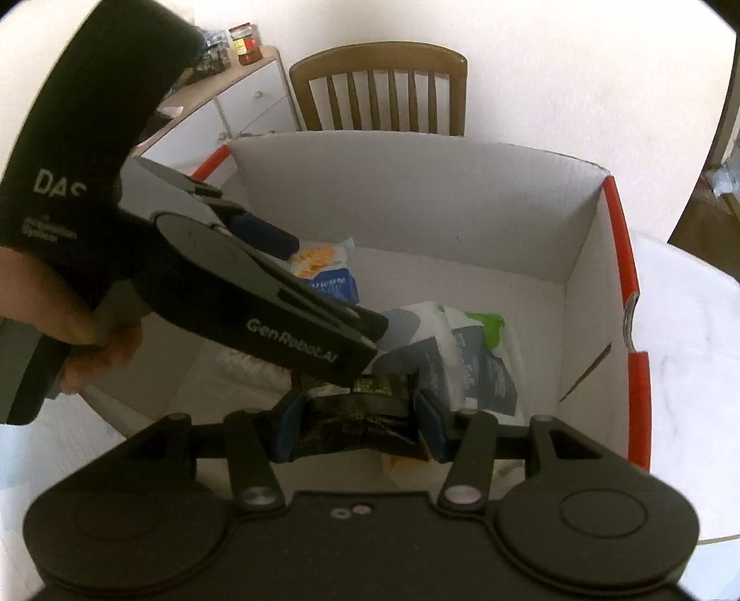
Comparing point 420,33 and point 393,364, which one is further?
point 420,33

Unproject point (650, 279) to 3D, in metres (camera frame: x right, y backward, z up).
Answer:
(0.265, -0.232, 0.034)

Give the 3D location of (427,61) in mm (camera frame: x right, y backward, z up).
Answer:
(157, -659, 617)

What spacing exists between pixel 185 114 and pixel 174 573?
836mm

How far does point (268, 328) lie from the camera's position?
0.326 feet

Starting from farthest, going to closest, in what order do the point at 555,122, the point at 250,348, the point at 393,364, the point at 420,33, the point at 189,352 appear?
the point at 555,122 → the point at 420,33 → the point at 189,352 → the point at 393,364 → the point at 250,348

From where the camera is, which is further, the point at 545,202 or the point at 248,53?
the point at 248,53

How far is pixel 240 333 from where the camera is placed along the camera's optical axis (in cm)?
9.6

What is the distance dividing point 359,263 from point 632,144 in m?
0.929

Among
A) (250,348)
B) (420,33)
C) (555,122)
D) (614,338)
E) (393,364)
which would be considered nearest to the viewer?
(250,348)

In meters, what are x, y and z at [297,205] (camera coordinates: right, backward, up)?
(-0.054, -0.276, 0.093)

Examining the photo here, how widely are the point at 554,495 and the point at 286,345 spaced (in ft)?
0.277

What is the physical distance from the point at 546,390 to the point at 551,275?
93 millimetres

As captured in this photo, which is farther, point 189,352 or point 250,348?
point 189,352

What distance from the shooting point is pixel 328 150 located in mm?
223

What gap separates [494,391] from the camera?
0.558 feet

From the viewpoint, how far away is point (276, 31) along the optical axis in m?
0.735

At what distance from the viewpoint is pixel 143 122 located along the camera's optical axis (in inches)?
2.48

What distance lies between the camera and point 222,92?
681 mm

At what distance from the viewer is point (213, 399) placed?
233 millimetres

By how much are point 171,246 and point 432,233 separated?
208 mm

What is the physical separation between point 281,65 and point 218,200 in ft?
3.218

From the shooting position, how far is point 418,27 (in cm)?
63.7
